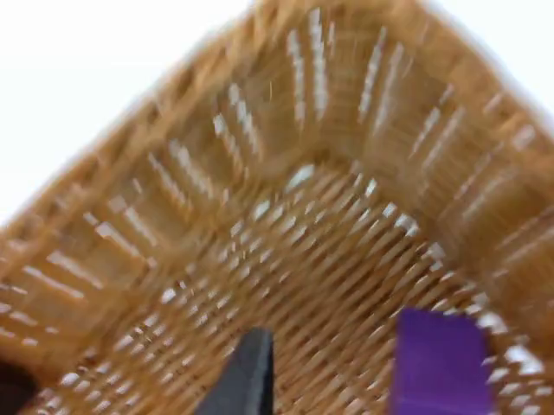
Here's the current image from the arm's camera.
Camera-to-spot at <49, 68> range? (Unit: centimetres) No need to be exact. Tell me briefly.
Around 40 cm.
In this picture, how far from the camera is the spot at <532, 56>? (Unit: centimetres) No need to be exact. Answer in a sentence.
It's roughly 36 cm from the lens.
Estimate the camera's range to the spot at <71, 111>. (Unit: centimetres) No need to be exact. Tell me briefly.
About 39 cm.
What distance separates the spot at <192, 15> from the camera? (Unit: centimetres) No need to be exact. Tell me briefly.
Depth: 39 cm.
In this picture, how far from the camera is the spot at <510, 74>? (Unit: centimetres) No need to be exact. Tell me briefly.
About 36 cm.
